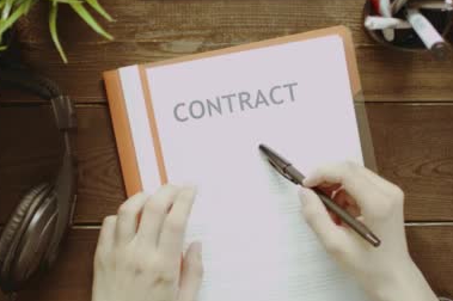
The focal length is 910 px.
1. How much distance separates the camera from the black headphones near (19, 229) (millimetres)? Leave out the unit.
804
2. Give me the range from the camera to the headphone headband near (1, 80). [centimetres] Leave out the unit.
82.3
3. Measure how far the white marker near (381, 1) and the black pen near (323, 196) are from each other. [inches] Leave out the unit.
7.3
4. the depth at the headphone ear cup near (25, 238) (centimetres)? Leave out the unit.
80.2
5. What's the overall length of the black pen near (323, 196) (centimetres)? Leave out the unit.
14.1
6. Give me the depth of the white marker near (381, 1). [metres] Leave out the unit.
0.826
